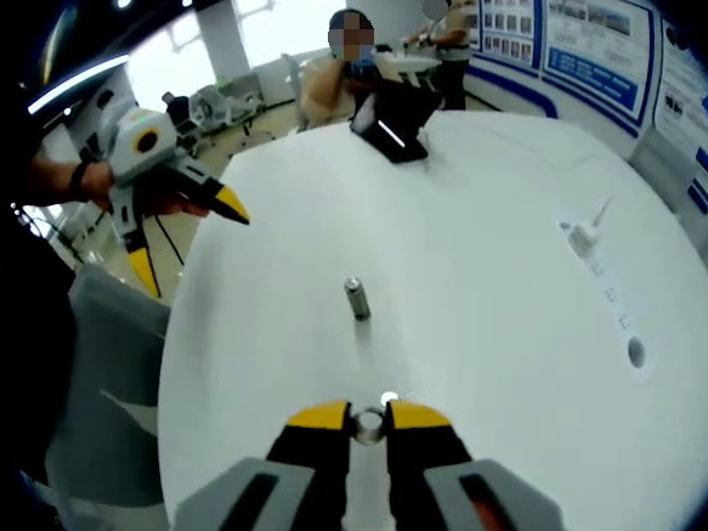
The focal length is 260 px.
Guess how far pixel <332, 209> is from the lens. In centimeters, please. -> 36.0 centimeters.
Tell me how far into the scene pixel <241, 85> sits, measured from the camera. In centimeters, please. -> 309.4 centimeters.
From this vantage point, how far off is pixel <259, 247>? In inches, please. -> 13.3 inches.
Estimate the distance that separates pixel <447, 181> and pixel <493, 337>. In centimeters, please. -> 25.4 centimeters.
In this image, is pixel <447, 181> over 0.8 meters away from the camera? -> No.
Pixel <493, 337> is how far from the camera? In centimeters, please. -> 21.1 centimeters.
